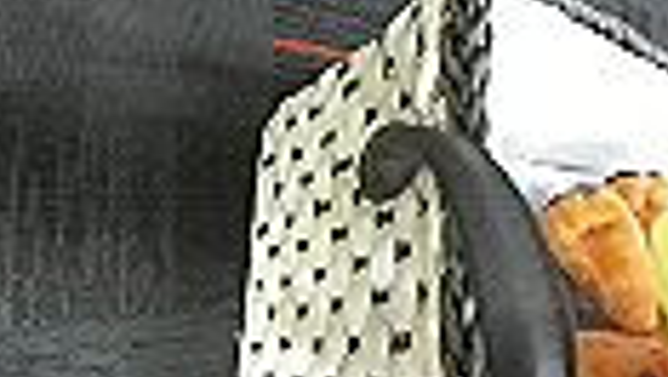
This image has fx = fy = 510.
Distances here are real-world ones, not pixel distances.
**Please give distance of the point at (168, 202) from the point at (65, 157).**
About 0.083m

**depth of the point at (168, 202)**
About 0.448m

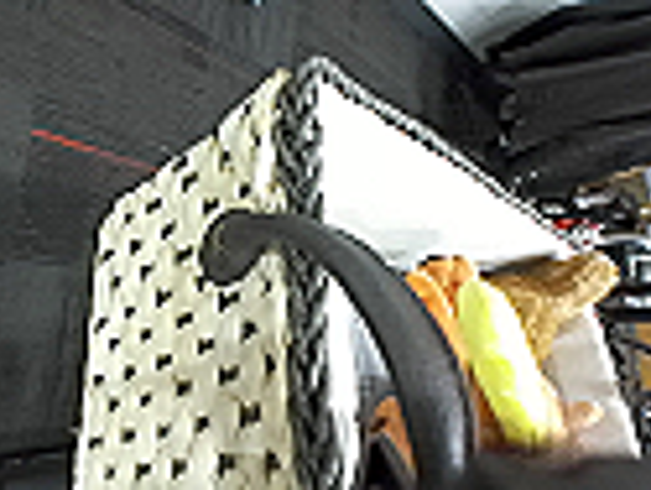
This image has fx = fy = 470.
**Please give distance of the point at (59, 273) from the point at (554, 23).**
About 1.690m

**depth of the point at (591, 75)**
About 1.460m

